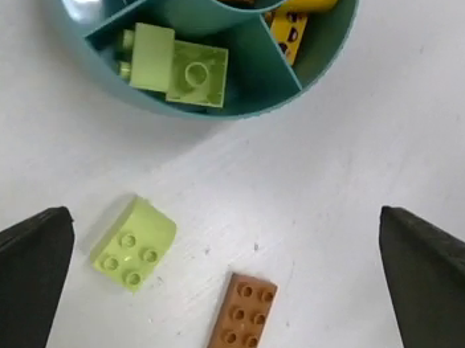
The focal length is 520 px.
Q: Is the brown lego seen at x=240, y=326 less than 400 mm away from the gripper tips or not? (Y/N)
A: Y
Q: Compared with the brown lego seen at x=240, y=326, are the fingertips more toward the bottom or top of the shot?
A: top
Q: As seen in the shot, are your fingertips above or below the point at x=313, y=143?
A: below
